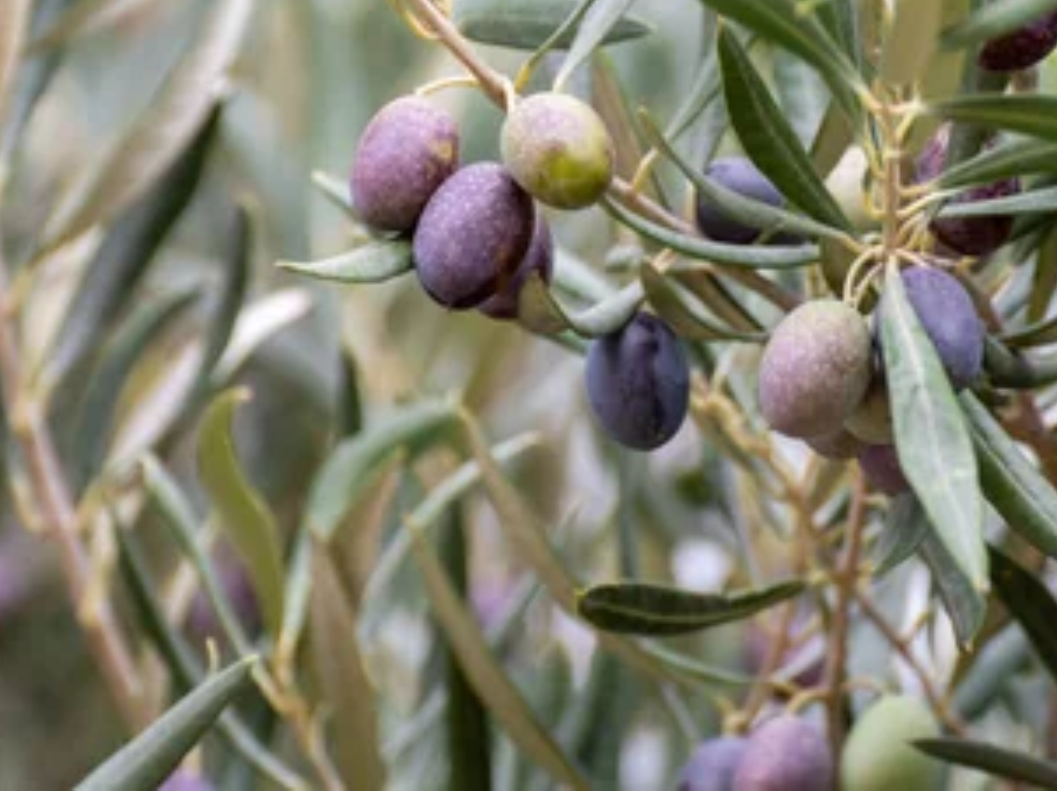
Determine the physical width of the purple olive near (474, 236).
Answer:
1.4 cm
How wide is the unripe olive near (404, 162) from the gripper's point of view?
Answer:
1.2 cm
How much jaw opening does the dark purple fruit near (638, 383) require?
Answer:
1.4 cm
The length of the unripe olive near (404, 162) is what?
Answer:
1.8 cm
